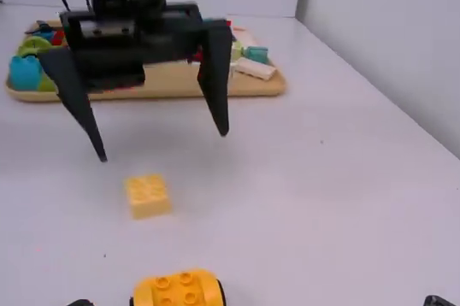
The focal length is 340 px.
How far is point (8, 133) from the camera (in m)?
0.361
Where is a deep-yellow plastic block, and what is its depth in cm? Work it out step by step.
Location: (146, 191)
Opposite edges: (144, 176), (152, 216)
Span in the image = sqrt((152 - 144)**2 + (216 - 176)**2) = 41 px
True span ~ 3.8 cm
Depth = focal length * true span / span in the image = 340 * 3.8 / 41 = 31.5 cm
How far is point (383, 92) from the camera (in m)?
0.599
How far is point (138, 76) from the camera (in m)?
0.281
